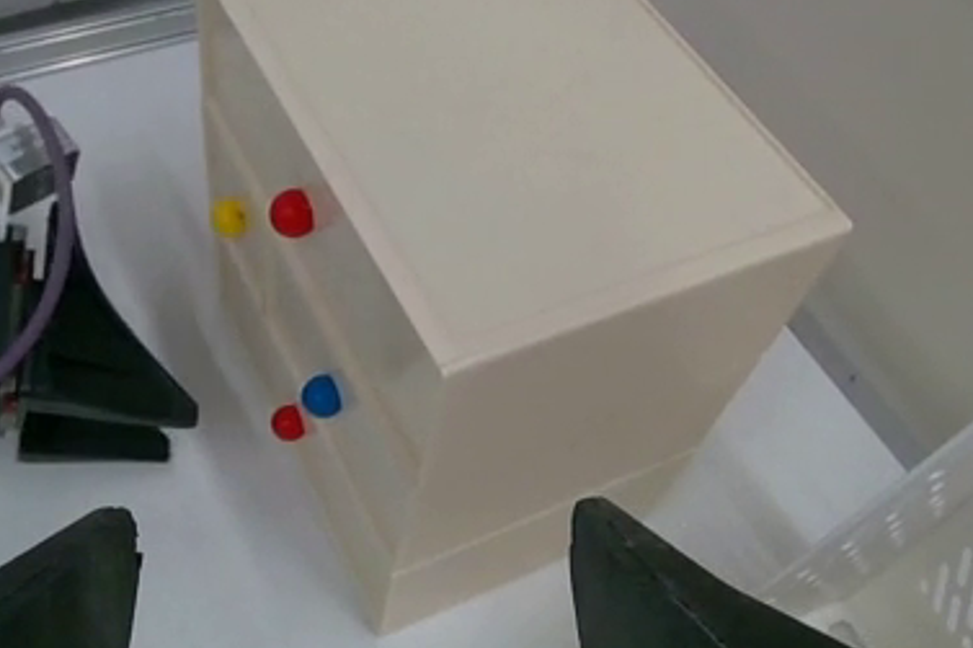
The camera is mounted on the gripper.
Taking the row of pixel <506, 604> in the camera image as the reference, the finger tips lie above it.
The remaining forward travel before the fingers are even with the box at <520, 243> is 18.0 cm.
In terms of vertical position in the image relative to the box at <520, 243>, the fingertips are further down.
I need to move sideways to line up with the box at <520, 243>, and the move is 5.0 cm right.
